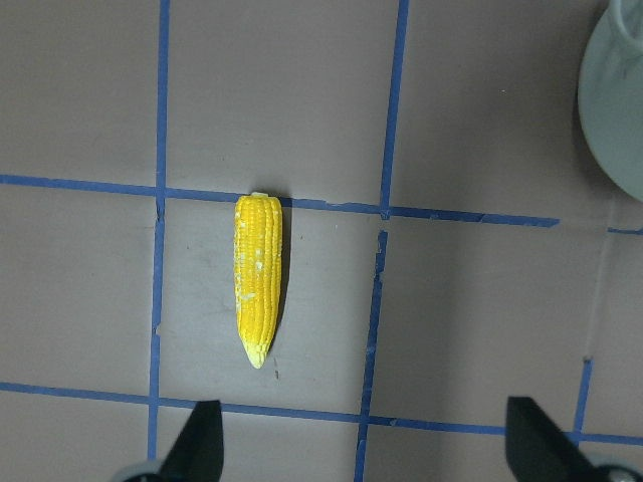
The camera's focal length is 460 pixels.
lens-to-corn near x=259, y=276 distance: 48 centimetres
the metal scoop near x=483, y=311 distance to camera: no metal scoop in this image
camera range to the surface at x=306, y=466: 54 centimetres
